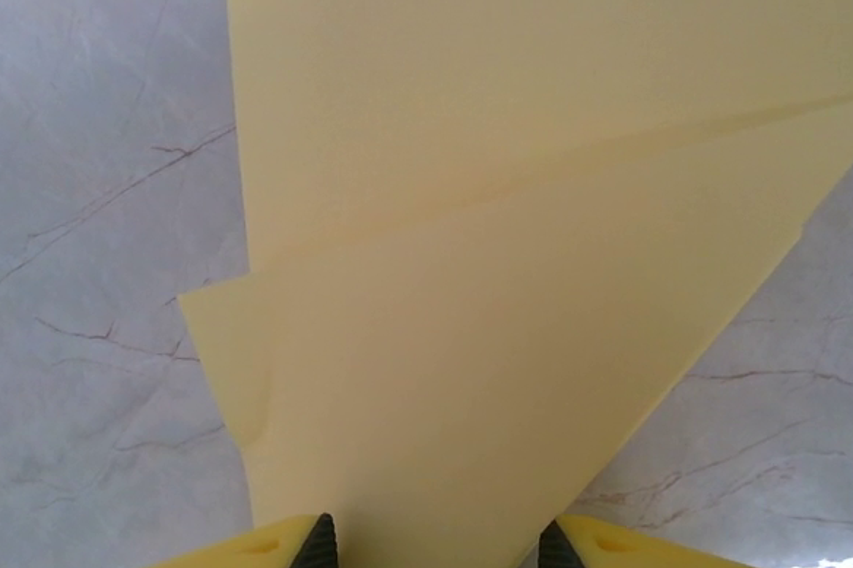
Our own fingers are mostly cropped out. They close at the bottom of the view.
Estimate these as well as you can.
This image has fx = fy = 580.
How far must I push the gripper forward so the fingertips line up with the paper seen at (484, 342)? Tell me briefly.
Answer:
2.2 centimeters more.
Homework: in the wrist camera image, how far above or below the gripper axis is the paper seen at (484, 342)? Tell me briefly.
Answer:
2.6 centimeters up in the wrist view.
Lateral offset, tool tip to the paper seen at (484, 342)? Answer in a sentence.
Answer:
It's 0.9 centimeters to the right.
